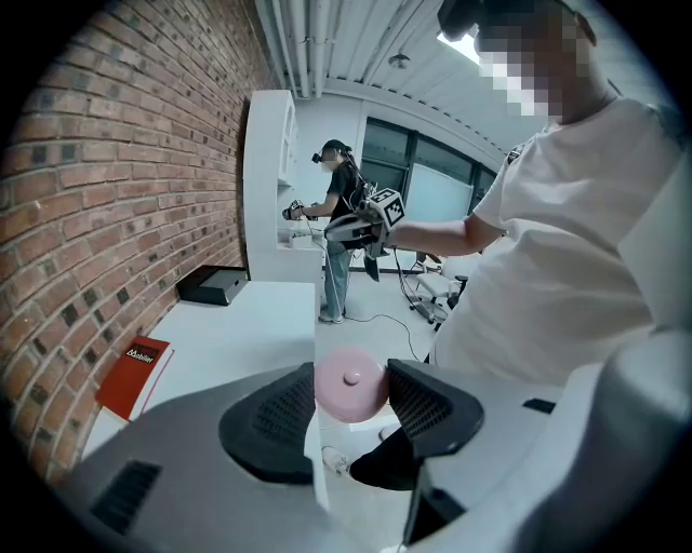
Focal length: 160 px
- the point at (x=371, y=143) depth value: 214.5 centimeters
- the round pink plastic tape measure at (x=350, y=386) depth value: 10.1 centimeters
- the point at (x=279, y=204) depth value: 162.1 centimeters
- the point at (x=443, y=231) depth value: 37.2 centimeters
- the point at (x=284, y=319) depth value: 55.6 centimeters
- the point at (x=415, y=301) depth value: 203.5 centimeters
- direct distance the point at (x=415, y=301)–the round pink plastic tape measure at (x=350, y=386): 213.4 centimeters
